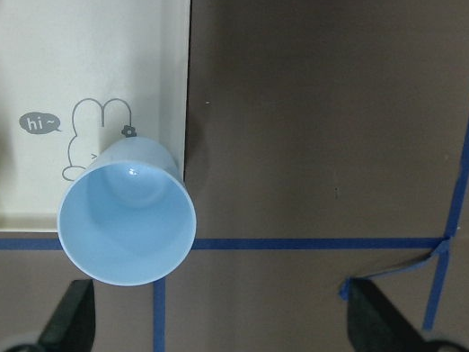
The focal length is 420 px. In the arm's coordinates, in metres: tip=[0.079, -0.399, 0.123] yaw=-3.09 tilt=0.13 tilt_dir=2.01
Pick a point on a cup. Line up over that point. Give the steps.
Cup: pixel (128, 219)
Where the gripper would land: (200, 165)
Error right in the image ≈ -0.054 m
Error up in the image ≈ -0.030 m
Image right, in the arm's axes = (cos(yaw), sin(yaw)) = (cos(-3.09), sin(-3.09)) = (-0.999, -0.052)
Image up, in the arm's axes = (-sin(yaw), cos(yaw)) = (0.052, -0.999)
Move = error right * image right + error up * image up = -0.054 * (-0.999, -0.052) + (-0.030) * (0.052, -0.999) = (0.052, 0.033) m
Target = tip + move = (0.079, -0.399) + (0.052, 0.033) = (0.131, -0.366) m
Distance to move = sqrt(0.052^2 + 0.033^2) = 0.062 m
Lined up to begin with (within 0.02 m)? 0.062 >= 0.02, so no
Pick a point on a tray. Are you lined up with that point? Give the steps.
Tray: pixel (67, 63)
Where the gripper would land: (200, 165)
Error right in the image ≈ -0.090 m
Error up in the image ≈ 0.079 m
Image right, in the arm's axes = (cos(yaw), sin(yaw)) = (cos(-3.09), sin(-3.09)) = (-0.999, -0.052)
Image up, in the arm's axes = (-sin(yaw), cos(yaw)) = (0.052, -0.999)
Move = error right * image right + error up * image up = -0.090 * (-0.999, -0.052) + 0.079 * (0.052, -0.999) = (0.094, -0.074) m
Target = tip + move = (0.079, -0.399) + (0.094, -0.074) = (0.173, -0.473) m
Distance to move = sqrt(0.094^2 + (-0.074)^2) = 0.120 m
Lined up (within 0.02 m)? 0.120 >= 0.02, so no
